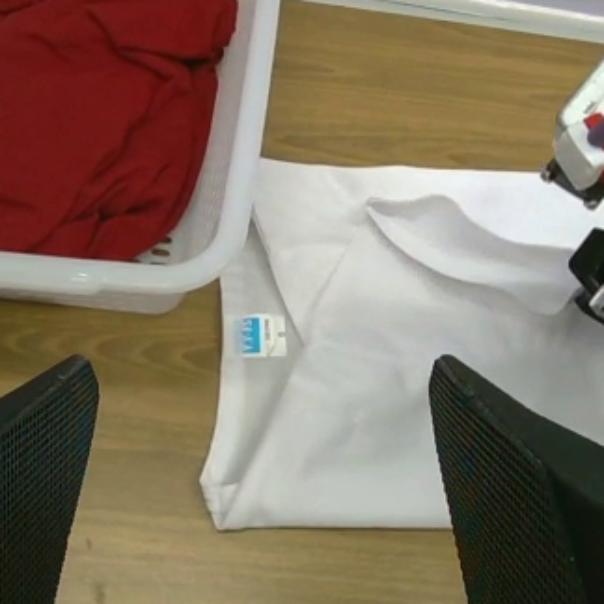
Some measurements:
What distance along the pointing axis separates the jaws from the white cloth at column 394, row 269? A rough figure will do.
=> 21 centimeters or so.
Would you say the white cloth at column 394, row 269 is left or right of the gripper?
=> Going by the photo, right.
